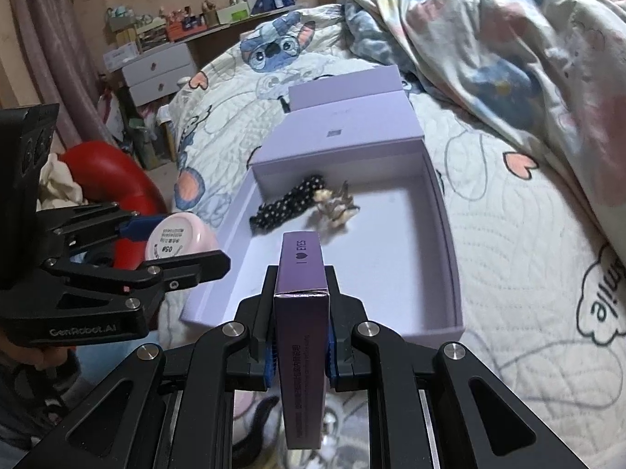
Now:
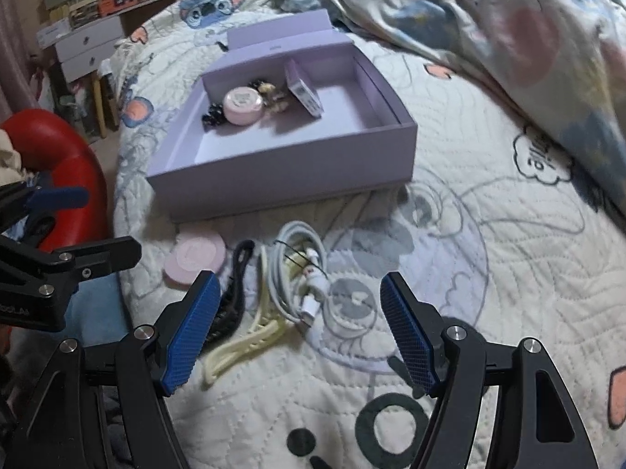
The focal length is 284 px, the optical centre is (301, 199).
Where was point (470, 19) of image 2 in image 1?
[559, 95]
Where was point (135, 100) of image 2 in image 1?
[188, 171]
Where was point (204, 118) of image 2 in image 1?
[252, 220]
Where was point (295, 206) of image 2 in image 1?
hidden
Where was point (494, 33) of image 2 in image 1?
[585, 122]
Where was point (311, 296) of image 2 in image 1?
[316, 460]
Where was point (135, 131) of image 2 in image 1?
[184, 216]
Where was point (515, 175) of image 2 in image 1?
[570, 336]
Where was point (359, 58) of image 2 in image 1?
[427, 162]
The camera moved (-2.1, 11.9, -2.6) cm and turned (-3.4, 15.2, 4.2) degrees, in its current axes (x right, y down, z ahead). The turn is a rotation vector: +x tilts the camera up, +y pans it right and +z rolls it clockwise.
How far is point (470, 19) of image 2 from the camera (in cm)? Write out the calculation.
In image 1: (559, 95)
Lens distortion: too large to triangulate
Estimated depth ~ 33.0 cm
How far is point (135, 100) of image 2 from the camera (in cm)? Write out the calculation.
In image 1: (188, 171)
Lens distortion: too large to triangulate
Estimated depth ~ 41.3 cm
